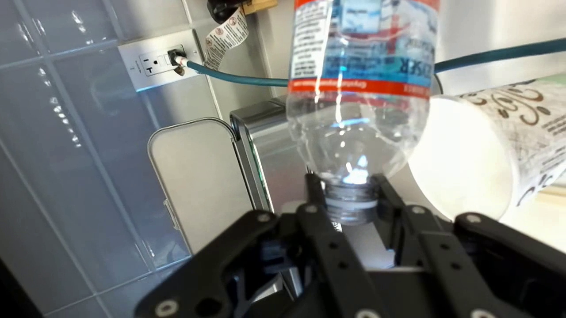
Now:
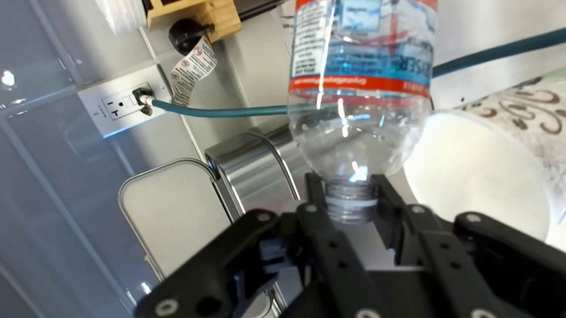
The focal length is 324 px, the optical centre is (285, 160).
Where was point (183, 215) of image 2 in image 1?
[203, 169]
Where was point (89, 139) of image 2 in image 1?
[120, 92]
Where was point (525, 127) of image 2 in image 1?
[507, 116]
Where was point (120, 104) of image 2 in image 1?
[155, 62]
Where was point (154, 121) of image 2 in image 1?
[186, 81]
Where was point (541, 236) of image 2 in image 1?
[506, 207]
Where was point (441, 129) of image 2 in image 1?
[440, 112]
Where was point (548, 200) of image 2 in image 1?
[513, 179]
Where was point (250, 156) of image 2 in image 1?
[271, 121]
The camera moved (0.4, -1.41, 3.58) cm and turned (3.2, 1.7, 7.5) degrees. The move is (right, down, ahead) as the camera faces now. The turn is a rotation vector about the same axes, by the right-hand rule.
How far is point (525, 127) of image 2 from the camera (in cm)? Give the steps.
Match in image 1: (507, 116)
Lens distortion: small
Without the rotation = (507, 116) rotated by (-3.2, -1.7, -7.5) degrees = (485, 108)
Parallax in x = 485 − 525 = -40 px
Pixels from centre = 485 − 285 = 200 px
Depth = (focal length × move right − pixels from centre × move ahead) ÷ parallax = (324 × 0.4 − 200 × 3.58) ÷ (-40) = (129.6 − 716) ÷ (-40) = -586.4 ÷ (-40) = 14.7 cm
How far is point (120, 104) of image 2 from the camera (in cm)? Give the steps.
Match in image 1: (155, 62)
Lens distortion: small
Without the rotation = (155, 62) rotated by (-3.2, -1.7, -7.5) degrees = (135, 99)
Parallax in x = 135 − 120 = 15 px
Pixels from centre = 135 − 285 = -150 px
Depth = (focal length × move right − pixels from centre × move ahead) ÷ parallax = (324 × 0.4 − (-150) × 3.58) ÷ 15 = (129.6 − (-537)) ÷ 15 = 666.6 ÷ 15 = 44.4 cm
